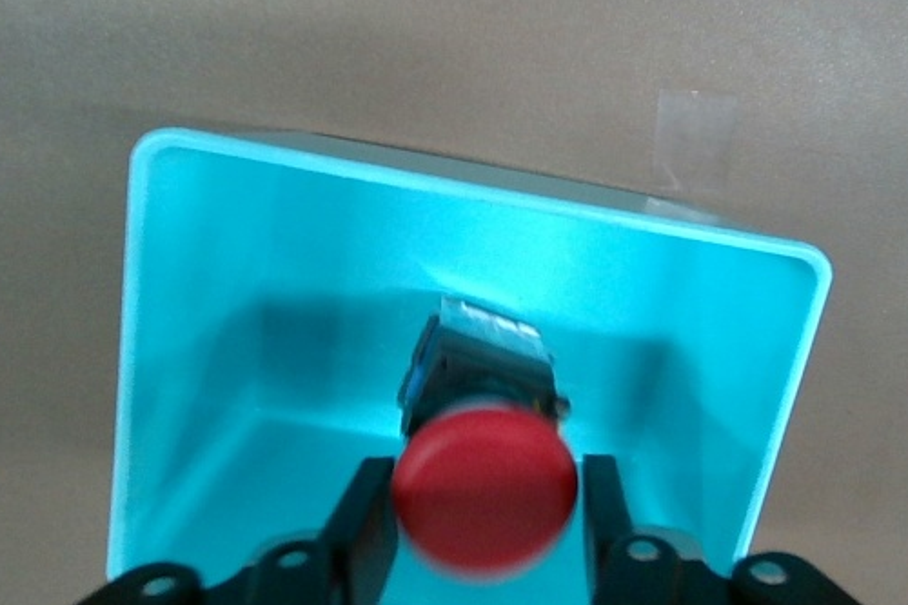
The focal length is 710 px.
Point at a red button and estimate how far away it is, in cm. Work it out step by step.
Position in the image: (485, 476)
Edge pixels: (393, 493), (576, 493)
Apparent size = 576 − 393 = 183 px
Actual size ≈ 3.6 cm
Distance = focal length × actual size ÷ apparent size = 710 × 3.6 ÷ 183 = 14.0 cm
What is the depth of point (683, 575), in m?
0.115
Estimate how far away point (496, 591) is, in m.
0.175
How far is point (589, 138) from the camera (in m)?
0.205
